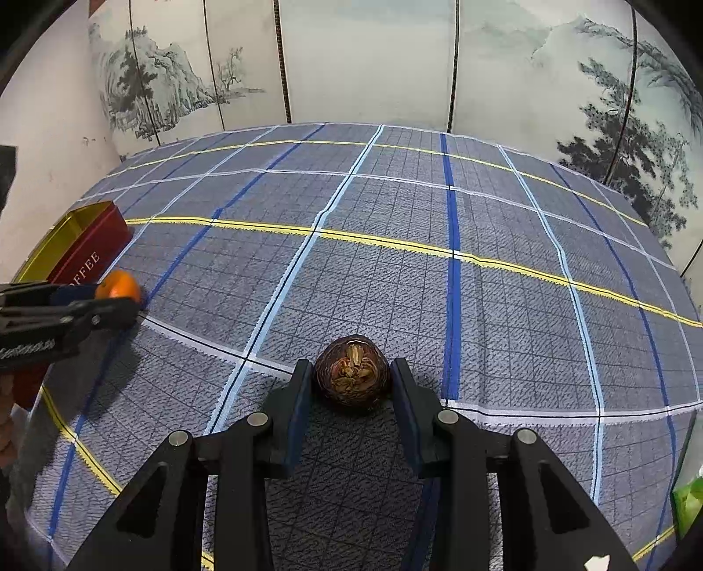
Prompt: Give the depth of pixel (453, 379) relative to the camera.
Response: 0.123 m

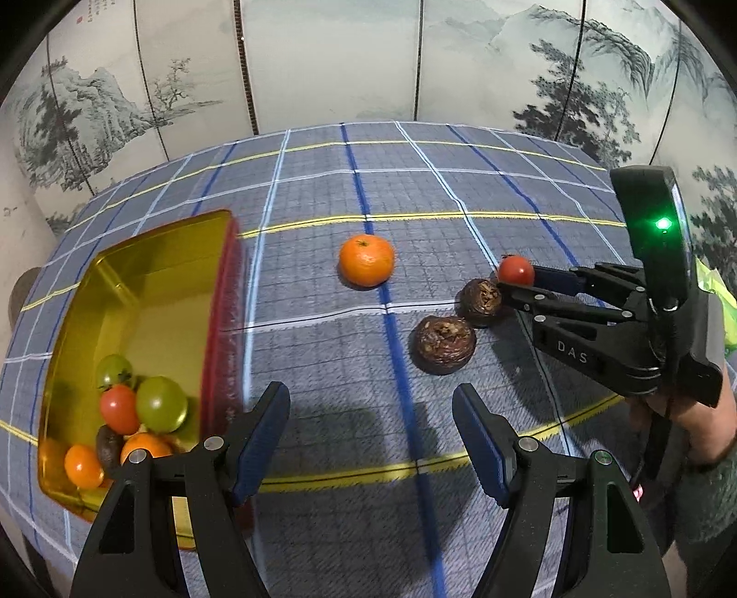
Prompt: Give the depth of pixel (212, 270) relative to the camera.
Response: 0.227 m

